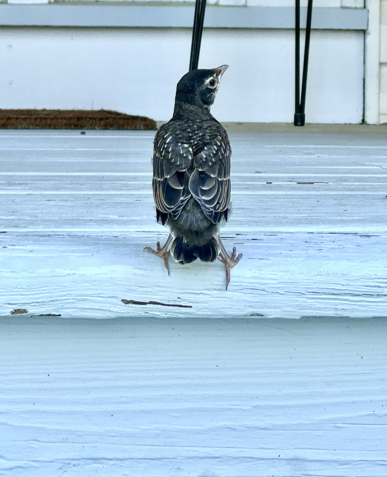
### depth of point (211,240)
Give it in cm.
78.4 centimetres

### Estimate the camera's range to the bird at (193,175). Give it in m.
0.812 metres

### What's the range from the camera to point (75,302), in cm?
75.8 centimetres

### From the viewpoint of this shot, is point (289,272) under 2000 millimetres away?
yes

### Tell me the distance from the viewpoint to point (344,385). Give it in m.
0.787 metres

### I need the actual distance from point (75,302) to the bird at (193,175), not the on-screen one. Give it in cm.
13.9 centimetres

